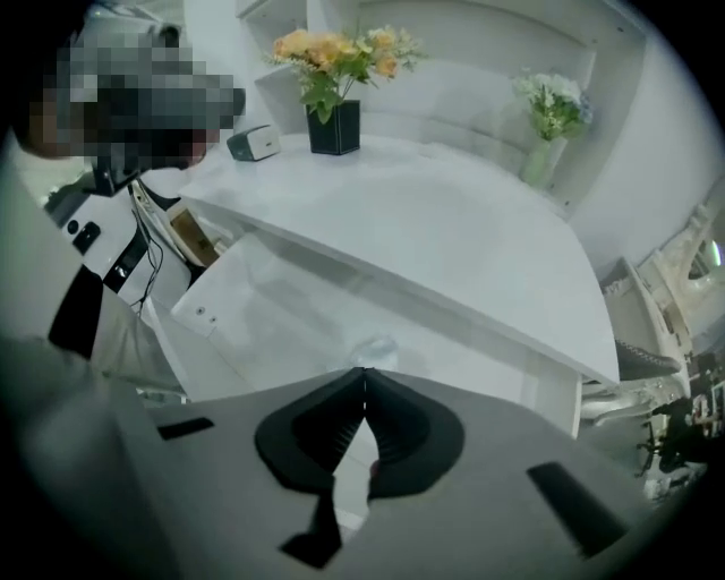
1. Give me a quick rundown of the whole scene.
A gripper with dark, ribbed fingers is facing a white desk with a curved edge and shelving behind it. Two flower arrangements and a small boxy item sit on top, and a clear object lies below the tabletop. Someone with a pixelated head area is at the left, and there's clutter at the right edge.
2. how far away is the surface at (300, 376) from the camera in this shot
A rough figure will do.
Approx. 210 millimetres
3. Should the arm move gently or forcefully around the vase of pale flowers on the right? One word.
Gently
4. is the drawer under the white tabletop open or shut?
The drawer is open.
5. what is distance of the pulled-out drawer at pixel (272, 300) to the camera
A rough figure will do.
Approx. 271 millimetres
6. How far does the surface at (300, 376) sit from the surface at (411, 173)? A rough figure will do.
Approx. 384 millimetres
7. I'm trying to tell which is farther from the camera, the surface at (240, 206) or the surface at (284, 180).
The surface at (284, 180)
